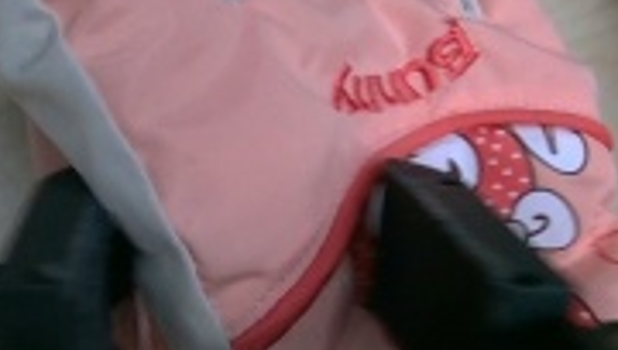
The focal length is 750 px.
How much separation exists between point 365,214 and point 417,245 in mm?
12

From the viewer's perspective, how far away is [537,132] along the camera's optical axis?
0.375ft

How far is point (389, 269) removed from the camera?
0.095 meters

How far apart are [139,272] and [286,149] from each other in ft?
0.080

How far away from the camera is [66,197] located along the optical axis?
0.089m

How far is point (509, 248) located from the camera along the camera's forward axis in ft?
0.267

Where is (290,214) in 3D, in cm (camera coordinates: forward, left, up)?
(9.3, 0.3, -0.5)

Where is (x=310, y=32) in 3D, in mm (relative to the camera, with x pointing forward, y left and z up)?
(101, 0, 19)

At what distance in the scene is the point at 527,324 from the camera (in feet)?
0.248

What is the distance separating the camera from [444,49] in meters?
0.112

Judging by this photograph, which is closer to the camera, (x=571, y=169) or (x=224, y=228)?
(x=224, y=228)

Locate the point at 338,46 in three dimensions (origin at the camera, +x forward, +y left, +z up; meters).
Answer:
(0.103, -0.004, 0.017)

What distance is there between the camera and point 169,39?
0.092m

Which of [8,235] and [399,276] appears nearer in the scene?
[399,276]

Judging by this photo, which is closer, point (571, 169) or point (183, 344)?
point (183, 344)

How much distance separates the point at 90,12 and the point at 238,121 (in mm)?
23

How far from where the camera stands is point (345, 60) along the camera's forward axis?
103 mm

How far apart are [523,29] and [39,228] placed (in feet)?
0.285

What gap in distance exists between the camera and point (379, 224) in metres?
0.098

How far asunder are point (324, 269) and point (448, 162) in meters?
0.024

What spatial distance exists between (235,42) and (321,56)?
12 millimetres
